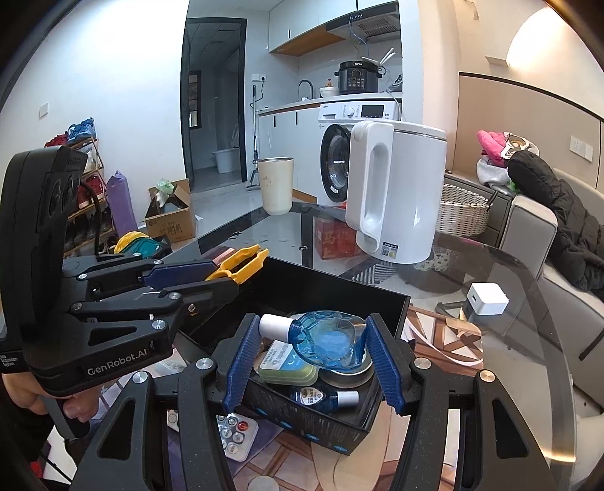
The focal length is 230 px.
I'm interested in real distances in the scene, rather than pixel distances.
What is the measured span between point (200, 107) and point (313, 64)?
2.697 meters

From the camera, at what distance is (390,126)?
0.860ft

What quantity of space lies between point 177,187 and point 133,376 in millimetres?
1678

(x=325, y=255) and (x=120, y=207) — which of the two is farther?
(x=120, y=207)

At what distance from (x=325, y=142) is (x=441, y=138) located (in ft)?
4.002

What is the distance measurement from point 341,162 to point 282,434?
147.5 cm

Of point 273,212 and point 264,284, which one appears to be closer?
point 264,284

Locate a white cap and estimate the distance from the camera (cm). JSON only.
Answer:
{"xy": [275, 328], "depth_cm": 11.3}

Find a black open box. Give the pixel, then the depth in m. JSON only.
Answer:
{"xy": [340, 298], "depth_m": 0.207}

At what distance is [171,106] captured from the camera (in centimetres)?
115.6

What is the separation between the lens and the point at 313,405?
0.506 feet

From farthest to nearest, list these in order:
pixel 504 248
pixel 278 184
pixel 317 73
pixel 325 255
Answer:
pixel 317 73, pixel 504 248, pixel 278 184, pixel 325 255

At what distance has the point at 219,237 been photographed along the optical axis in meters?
0.440

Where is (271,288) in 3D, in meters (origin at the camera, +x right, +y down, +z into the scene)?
(-0.044, 0.028, 0.243)

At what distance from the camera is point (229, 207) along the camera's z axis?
6.295 ft

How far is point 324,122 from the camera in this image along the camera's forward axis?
130.4 cm

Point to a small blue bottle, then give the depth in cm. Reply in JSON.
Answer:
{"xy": [325, 397], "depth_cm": 15.8}

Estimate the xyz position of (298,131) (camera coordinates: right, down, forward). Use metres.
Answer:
(-0.127, -1.083, 1.708)

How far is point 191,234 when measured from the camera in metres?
1.387

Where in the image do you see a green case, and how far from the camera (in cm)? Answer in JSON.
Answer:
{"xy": [287, 365], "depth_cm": 16.7}

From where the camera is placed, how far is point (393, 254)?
0.357 meters
